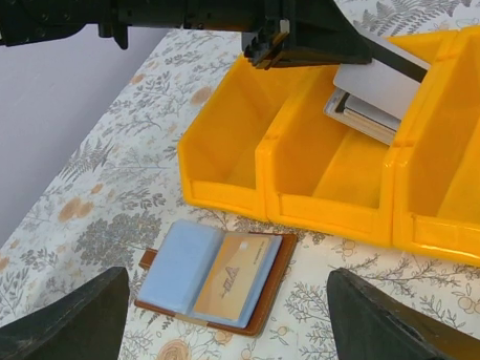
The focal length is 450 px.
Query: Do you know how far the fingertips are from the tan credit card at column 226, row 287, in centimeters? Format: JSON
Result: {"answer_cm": 27.6}
